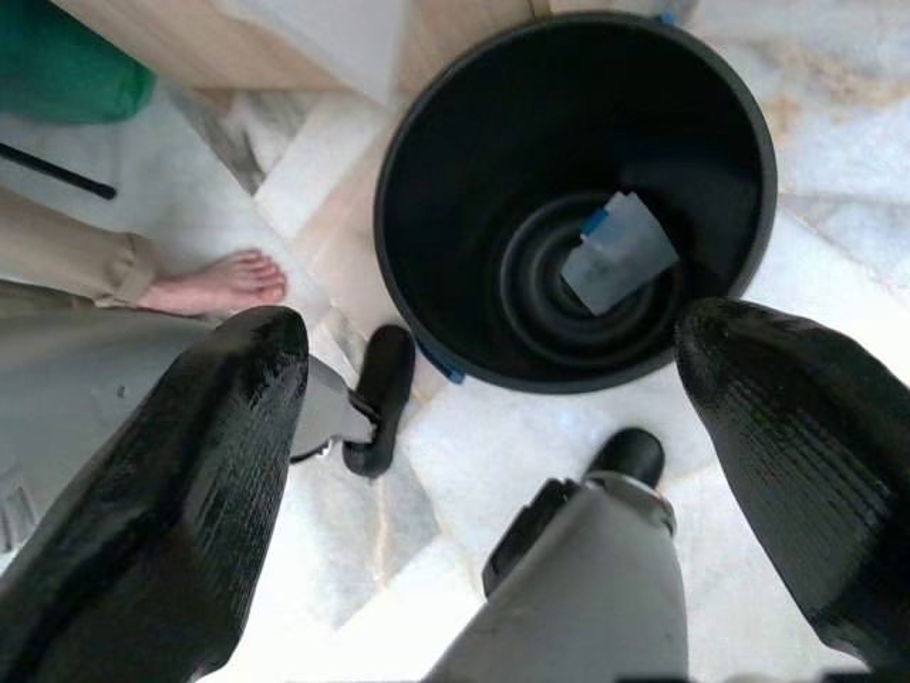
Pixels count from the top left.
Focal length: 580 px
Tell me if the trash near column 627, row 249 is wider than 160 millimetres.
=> No.
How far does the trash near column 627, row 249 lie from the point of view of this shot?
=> Roughly 0.639 metres.
